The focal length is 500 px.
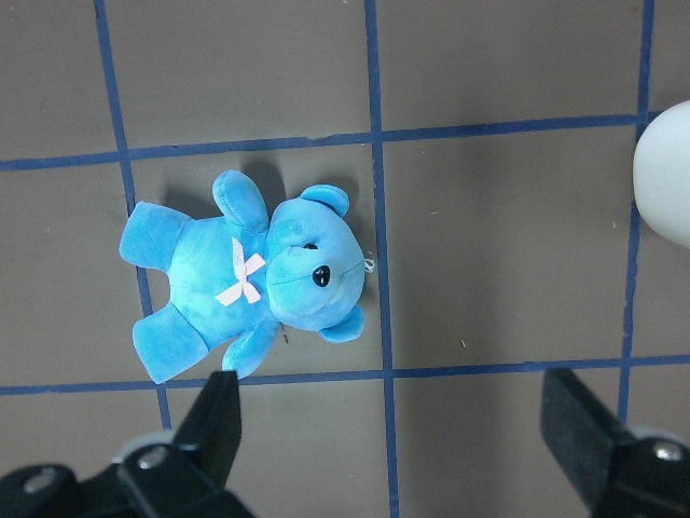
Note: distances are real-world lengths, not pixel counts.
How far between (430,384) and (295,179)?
0.240 metres

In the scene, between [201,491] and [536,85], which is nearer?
[201,491]

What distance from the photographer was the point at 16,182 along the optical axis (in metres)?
0.477

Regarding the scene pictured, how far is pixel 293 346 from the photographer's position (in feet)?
1.620

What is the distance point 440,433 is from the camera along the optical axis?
50.5 cm

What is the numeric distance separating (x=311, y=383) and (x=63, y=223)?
0.287 meters

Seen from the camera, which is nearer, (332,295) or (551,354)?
(332,295)

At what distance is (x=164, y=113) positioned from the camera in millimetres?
461

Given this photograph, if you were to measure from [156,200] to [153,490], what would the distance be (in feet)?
1.381

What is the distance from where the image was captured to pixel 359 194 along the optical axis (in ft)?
1.531

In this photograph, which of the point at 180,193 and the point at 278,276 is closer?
the point at 278,276

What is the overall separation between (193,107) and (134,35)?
3.22 inches

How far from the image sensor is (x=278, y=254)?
1.327ft

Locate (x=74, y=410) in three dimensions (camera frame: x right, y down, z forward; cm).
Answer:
(-28.4, 15.7, 51.4)

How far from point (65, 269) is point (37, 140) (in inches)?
4.89

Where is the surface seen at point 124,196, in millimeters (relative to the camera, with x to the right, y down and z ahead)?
(-215, -58, 475)

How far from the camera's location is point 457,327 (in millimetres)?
486

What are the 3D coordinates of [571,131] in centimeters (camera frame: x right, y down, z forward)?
(20.2, -11.6, 45.4)

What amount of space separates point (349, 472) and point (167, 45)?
44.9cm

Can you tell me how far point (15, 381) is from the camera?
1.675 feet

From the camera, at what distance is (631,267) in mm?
471

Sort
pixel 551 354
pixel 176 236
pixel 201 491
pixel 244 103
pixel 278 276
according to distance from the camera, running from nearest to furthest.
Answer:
pixel 201 491
pixel 278 276
pixel 176 236
pixel 244 103
pixel 551 354

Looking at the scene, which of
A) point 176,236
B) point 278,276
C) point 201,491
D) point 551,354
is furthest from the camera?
point 551,354
